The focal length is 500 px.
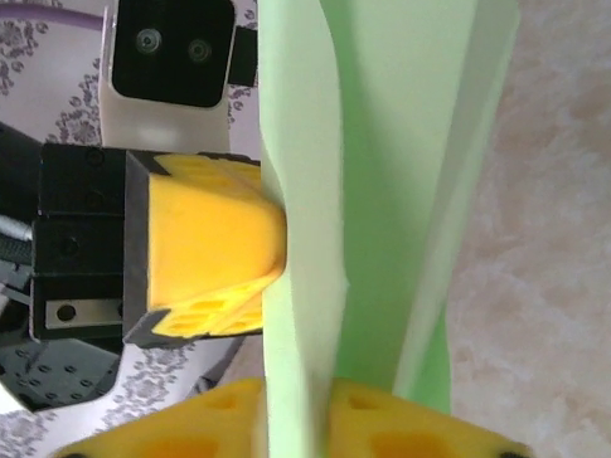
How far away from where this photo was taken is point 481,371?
15.09 inches

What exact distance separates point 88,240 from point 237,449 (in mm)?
121

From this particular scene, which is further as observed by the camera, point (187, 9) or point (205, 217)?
point (187, 9)

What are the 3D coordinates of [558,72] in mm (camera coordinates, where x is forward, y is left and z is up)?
(473, -242, 150)

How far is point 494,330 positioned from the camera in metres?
0.392

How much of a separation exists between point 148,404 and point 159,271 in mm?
747

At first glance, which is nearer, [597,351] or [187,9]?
[187,9]

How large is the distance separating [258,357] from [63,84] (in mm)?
447

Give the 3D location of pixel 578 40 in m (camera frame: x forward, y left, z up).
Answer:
(0.472, -0.261, 0.180)

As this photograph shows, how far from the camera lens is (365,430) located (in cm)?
7.1

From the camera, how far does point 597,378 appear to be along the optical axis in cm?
31.4

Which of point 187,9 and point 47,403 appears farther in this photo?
point 47,403

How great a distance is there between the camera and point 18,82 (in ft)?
2.023

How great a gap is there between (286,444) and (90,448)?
37 millimetres

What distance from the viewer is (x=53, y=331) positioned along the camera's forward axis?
16.6cm

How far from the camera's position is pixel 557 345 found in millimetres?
345

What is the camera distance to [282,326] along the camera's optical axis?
0.097 metres

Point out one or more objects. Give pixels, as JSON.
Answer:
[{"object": "paper", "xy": [393, 160]}]
